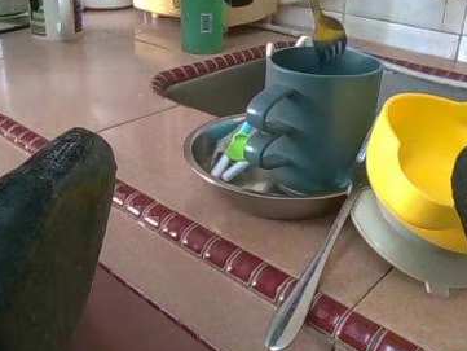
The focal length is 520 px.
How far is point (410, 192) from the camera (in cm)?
24.2
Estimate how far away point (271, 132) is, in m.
0.34
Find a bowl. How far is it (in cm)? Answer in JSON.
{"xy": [251, 192], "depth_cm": 33.0}
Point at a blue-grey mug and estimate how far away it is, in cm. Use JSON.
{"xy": [312, 117], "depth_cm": 33.7}
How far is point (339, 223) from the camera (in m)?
0.32
